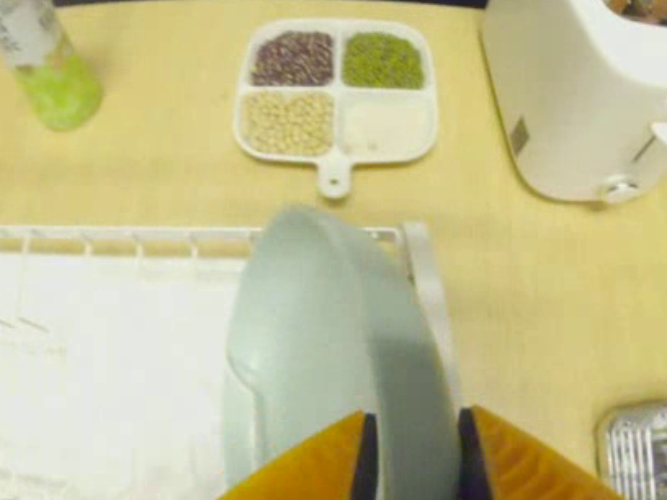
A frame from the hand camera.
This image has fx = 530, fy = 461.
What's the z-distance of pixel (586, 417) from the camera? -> It's about 31.9 cm away.
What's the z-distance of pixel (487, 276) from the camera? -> It's about 36.8 cm away.
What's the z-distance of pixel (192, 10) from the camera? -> It's about 48.8 cm away.
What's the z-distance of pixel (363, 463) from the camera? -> It's about 12.1 cm away.
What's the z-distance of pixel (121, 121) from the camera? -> It's about 41.9 cm away.
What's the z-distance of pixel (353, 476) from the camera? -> It's about 11.5 cm away.
